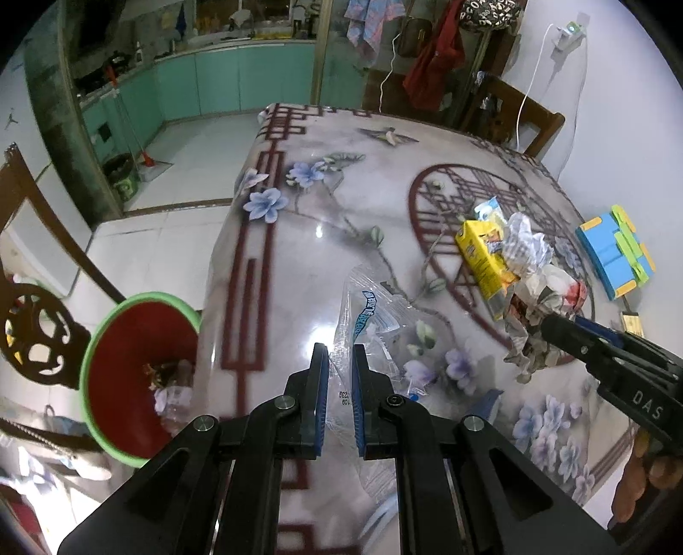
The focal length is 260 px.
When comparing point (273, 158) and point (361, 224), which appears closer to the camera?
point (361, 224)

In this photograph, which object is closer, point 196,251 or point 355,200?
point 355,200

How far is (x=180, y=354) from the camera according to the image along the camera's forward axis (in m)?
0.447

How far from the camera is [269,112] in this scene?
1.629 ft

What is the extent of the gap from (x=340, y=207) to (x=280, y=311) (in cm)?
16.5

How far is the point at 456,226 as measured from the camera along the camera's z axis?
35.2cm

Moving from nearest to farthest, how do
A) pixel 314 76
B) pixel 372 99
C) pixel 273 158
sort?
pixel 273 158 < pixel 314 76 < pixel 372 99

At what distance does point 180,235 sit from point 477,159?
1334mm

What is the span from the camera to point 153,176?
4.615ft

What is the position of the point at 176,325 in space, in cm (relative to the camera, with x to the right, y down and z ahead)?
(-25.4, 7.2, 35.4)

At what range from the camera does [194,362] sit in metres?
0.473

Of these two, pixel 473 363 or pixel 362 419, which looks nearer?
pixel 362 419

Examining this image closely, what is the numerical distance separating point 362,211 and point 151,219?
4.733ft

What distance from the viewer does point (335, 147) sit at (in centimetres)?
42.5

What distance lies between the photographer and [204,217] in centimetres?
126.1

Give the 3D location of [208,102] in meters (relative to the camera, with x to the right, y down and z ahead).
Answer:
(-1.214, -1.680, 1.837)

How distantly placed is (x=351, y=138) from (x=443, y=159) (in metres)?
0.194

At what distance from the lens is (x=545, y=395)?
22.4cm

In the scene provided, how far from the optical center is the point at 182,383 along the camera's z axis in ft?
1.360

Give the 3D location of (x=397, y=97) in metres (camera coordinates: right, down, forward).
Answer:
(0.257, -0.776, 0.894)

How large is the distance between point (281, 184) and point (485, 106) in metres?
1.021

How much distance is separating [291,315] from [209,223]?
1.227m

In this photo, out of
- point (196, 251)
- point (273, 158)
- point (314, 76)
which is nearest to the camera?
point (273, 158)
